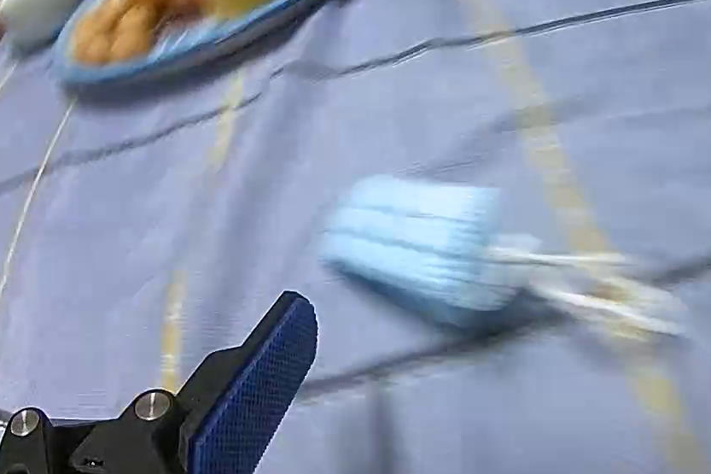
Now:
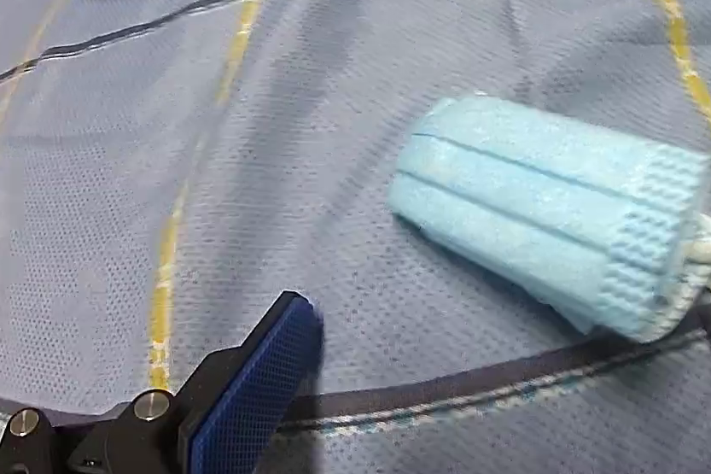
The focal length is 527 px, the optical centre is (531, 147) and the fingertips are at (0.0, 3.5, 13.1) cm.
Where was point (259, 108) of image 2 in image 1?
[235, 198]
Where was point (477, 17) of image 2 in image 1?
[393, 120]
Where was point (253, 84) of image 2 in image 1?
[230, 181]
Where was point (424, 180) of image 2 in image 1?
[344, 233]
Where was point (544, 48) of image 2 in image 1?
[441, 140]
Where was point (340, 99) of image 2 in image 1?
[293, 187]
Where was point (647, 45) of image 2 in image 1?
[519, 129]
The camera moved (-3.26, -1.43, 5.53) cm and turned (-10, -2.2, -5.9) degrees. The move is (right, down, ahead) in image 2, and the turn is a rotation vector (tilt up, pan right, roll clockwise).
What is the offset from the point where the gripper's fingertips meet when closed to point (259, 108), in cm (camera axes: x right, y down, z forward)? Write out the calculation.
Match in image 1: (235, 198)
Lens distortion: too large to triangulate
Depth by eye ≈ 14.3 cm
Right of the camera ≈ -8.2 cm
Down from the camera ≈ -1.2 cm
Offset = (right, down, depth) − fingertips = (-8.2, -1.2, 14.3) − (0.0, 3.5, 13.1) = (-8.2, -4.7, 1.2) cm
Between the fingers? no
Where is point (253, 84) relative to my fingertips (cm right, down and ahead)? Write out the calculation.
Match in image 1: (230, 181)
Lens distortion: too large to triangulate
Depth by eye ≈ 14.9 cm
Right of the camera ≈ -8.8 cm
Down from the camera ≈ -2.0 cm
Offset = (right, down, depth) − fingertips = (-8.8, -2.0, 14.9) − (0.0, 3.5, 13.1) = (-8.8, -5.5, 1.8) cm
Between the fingers? no
